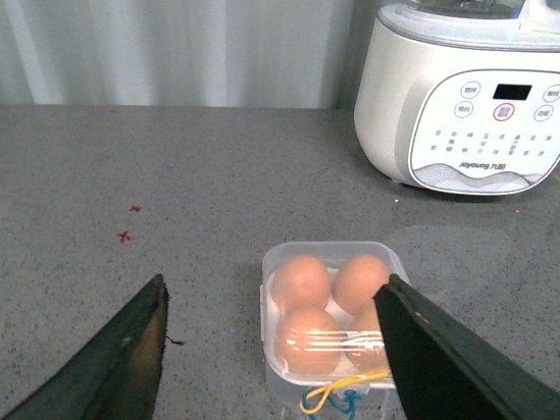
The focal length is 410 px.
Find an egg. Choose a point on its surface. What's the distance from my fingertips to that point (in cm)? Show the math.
Where the fingertips would meet: at (268, 289), depth ≈ 10.2 cm
Egg: at (363, 274), depth ≈ 28.1 cm
Forward = object depth - fingertip depth = 28.1 - 10.2 = 17.9 cm
Right of the fingertips ≈ 8.1 cm
Down from the fingertips ≈ 2.7 cm
Straight-line distance = sqrt(forward^2 + right^2 + down^2) = sqrt(17.9^2 + 8.1^2 + 2.7^2) = 19.8 cm
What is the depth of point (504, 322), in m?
0.320
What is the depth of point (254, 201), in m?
0.454
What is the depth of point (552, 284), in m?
0.353
